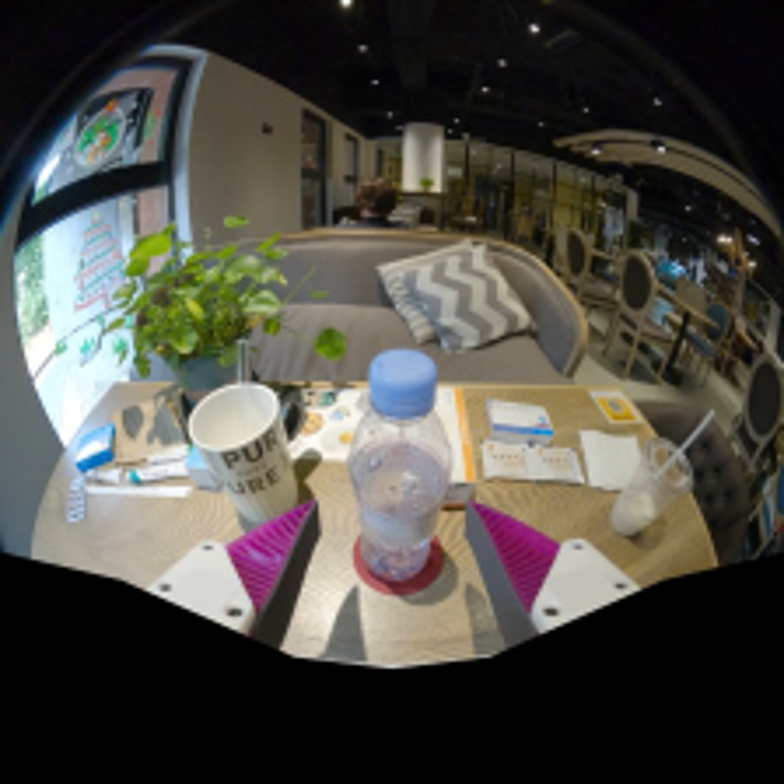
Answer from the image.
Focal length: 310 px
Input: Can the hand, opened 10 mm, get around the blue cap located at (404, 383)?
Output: no
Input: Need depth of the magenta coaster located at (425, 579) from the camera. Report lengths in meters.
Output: 0.252
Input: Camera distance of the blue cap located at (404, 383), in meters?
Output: 0.135
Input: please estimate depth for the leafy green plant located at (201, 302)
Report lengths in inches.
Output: 12.3
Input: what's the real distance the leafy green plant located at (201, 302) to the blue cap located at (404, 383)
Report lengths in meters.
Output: 0.317
